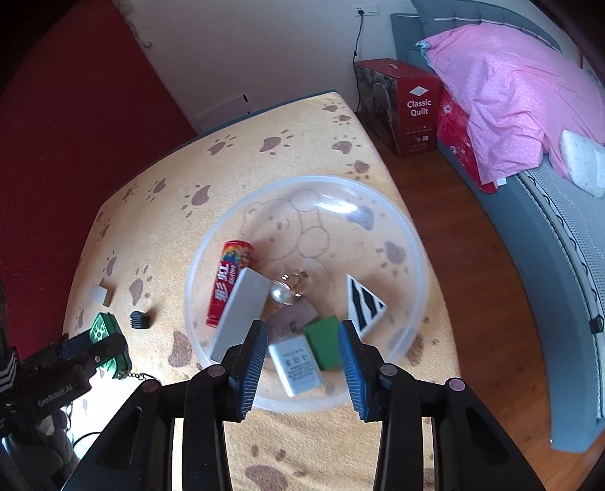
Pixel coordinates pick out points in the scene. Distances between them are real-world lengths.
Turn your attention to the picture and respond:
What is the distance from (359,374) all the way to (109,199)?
32.36 inches

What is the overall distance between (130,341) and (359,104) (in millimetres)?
1711

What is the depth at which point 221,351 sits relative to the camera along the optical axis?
0.574 ft

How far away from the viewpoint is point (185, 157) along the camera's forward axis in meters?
0.428

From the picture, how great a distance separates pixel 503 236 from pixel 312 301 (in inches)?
42.87

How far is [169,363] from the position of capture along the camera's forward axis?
22.4 centimetres

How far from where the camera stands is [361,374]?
78mm

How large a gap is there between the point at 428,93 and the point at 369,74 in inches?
13.98

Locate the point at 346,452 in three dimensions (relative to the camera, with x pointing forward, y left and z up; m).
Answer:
(0.146, -0.035, -0.155)

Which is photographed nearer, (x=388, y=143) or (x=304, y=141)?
(x=304, y=141)

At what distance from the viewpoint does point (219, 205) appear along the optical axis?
0.312m

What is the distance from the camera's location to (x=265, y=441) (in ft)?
0.541

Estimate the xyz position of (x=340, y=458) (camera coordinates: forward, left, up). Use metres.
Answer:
(0.144, -0.031, -0.161)

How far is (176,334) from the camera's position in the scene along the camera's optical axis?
0.783 feet

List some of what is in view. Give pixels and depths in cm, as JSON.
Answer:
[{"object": "bowl", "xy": [415, 241], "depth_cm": 17.8}]

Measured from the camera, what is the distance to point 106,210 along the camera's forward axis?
49.1cm

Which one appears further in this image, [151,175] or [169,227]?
[151,175]

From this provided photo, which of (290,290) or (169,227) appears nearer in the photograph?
(290,290)
